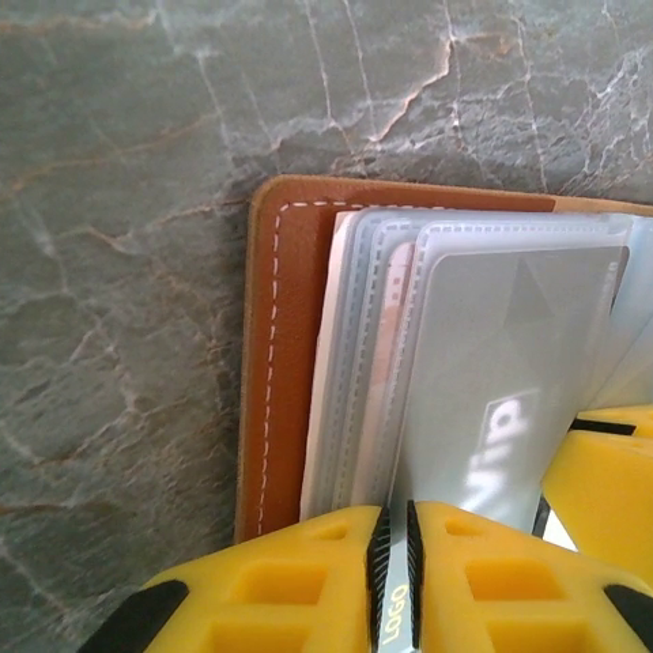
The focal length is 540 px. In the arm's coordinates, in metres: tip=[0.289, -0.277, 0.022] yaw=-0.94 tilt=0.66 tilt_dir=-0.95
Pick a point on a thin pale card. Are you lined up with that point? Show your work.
Thin pale card: pixel (396, 612)
Going straight down, the gripper lands at: (391, 524)
Offset right in the image ≈ 0.001 m
Offset up in the image ≈ -0.026 m
Image right, in the arm's axes = (cos(yaw), sin(yaw)) = (cos(-0.94), sin(-0.94)) = (0.590, -0.808)
Image up, in the arm's axes = (-sin(yaw), cos(yaw)) = (0.808, 0.590)
Move = offset right · image right + offset up · image up = 0.001 · (0.590, -0.808) + (-0.026) · (0.808, 0.590) = (-0.020, -0.016) m
Goal = tip + move = (0.289, -0.277) + (-0.020, -0.016) = (0.269, -0.293) m
Length of the move = √((-0.020)² + (-0.016)²) = 0.026 m
Lined up (within 0.02 m)? 0.026 ≥ 0.02, so no
